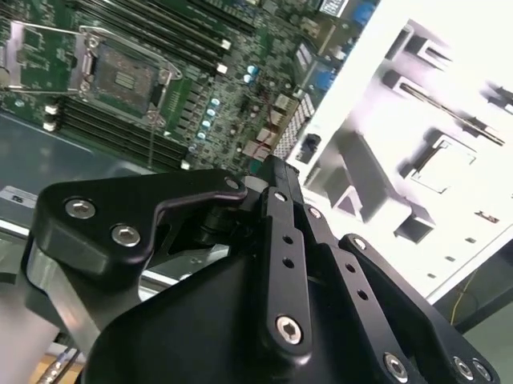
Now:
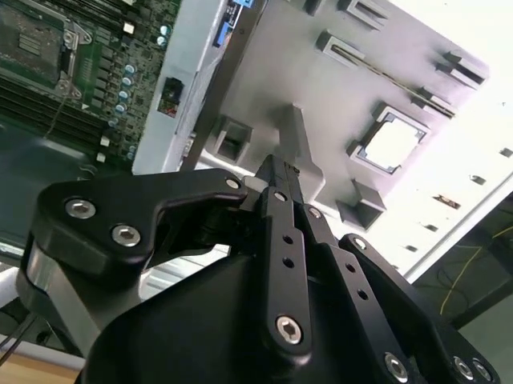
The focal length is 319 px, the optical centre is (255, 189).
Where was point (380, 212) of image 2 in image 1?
[431, 228]
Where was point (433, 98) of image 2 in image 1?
[486, 129]
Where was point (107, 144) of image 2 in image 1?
[186, 168]
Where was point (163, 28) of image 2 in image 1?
[250, 67]
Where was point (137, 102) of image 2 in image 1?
[216, 129]
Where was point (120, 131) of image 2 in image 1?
[197, 155]
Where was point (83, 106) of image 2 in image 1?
[165, 132]
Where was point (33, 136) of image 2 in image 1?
[117, 160]
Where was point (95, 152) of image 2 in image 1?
hidden
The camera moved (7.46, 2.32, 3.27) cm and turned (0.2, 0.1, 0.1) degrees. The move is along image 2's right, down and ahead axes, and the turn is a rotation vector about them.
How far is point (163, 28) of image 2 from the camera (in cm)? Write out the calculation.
In image 1: (250, 67)
Lens distortion: small
Corrected for the turn = (250, 67) rotated by (-0.2, -0.1, -0.1) degrees = (249, 68)
Shift in x = 249 − 163 = 86 px
Pixels from centre = 249 − 255 = -6 px
Depth = (focal length × move right − pixels from centre × move ahead) / shift = (319 × 7.46 − (-6) × 3.27) / 86 = (2379.74 − (-19.62)) / 86 = 2399.36 / 86 = 27.9 cm
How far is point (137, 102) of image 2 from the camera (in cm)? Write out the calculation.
In image 1: (216, 129)
Lens distortion: small
Corrected for the turn = (216, 129) rotated by (-0.2, -0.1, -0.1) degrees = (215, 130)
Shift in x = 215 − 137 = 78 px
Pixels from centre = 215 − 255 = -40 px
Depth = (focal length × move right − pixels from centre × move ahead) / shift = (319 × 7.46 − (-40) × 3.27) / 78 = (2379.74 − (-130.8)) / 78 = 2510.54 / 78 = 32.2 cm
